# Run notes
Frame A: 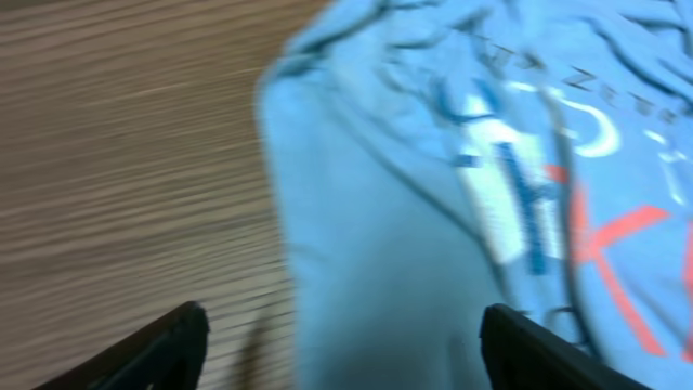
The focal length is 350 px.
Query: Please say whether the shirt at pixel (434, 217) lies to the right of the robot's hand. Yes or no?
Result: yes
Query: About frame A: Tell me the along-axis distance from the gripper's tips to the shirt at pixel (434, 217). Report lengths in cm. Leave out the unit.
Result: 6.6
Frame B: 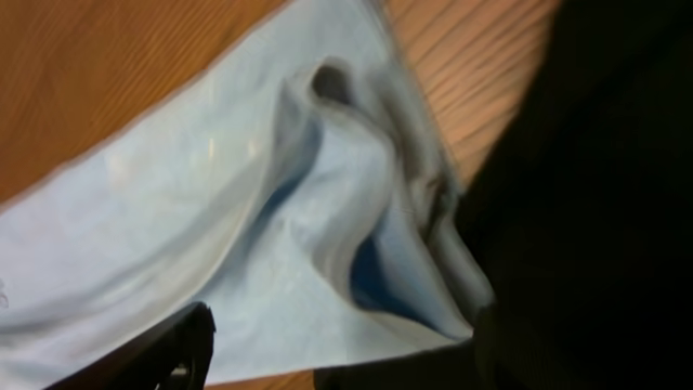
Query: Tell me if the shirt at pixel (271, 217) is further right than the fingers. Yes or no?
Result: no
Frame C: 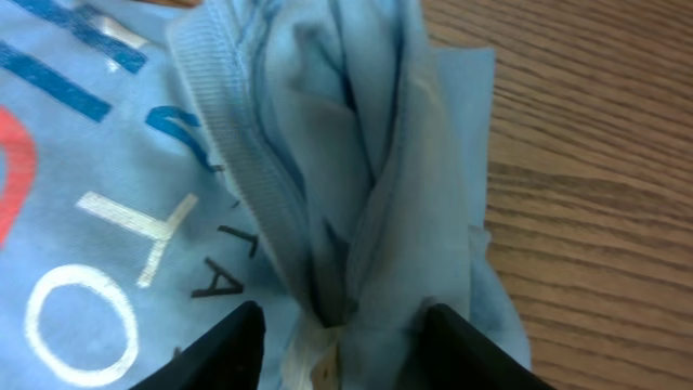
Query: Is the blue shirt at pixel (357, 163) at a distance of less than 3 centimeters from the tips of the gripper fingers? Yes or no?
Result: no
